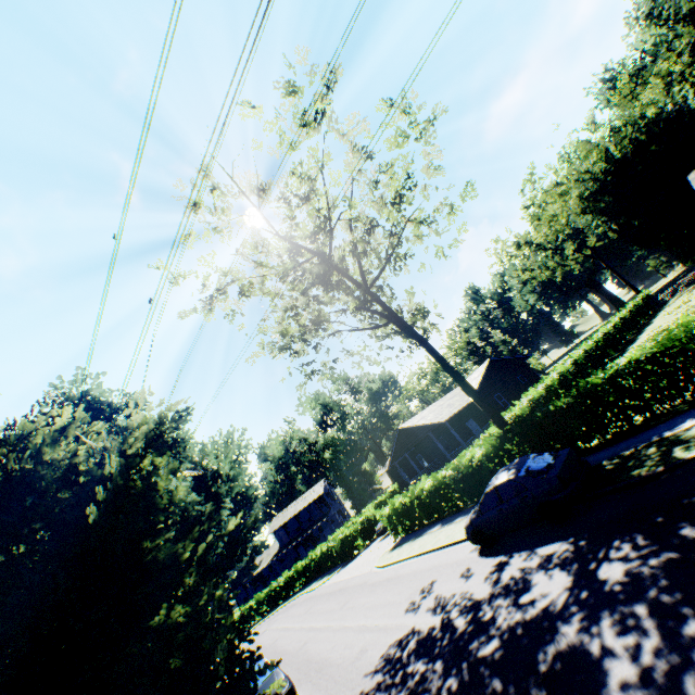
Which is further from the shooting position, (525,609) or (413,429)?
(413,429)

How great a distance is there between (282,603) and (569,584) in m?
40.9

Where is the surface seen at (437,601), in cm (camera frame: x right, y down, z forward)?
(279, 790, 1083)

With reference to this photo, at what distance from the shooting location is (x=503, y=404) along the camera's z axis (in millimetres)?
42188

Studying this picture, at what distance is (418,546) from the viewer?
18.2 metres

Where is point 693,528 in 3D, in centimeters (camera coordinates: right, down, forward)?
(602, 315, 605)

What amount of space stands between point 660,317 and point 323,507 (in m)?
50.8

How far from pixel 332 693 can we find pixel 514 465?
8.66m

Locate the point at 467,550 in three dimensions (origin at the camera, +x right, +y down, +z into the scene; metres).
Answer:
(4.51, 7.60, 13.05)

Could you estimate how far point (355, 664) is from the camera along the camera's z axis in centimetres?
1088

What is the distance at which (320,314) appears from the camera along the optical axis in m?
24.9

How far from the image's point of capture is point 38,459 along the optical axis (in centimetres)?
406

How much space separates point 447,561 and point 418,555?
13.9 ft

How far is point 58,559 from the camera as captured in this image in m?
3.62

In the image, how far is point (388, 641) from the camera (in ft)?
35.1

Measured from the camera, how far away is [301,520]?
57.3m

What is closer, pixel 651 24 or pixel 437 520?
pixel 437 520

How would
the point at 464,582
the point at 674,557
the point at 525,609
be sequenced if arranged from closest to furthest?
1. the point at 674,557
2. the point at 525,609
3. the point at 464,582

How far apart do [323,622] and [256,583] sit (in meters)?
45.7

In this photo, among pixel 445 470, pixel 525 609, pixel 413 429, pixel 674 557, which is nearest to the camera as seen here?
pixel 674 557

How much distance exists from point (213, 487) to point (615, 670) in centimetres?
3486

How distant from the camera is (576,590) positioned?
6773mm
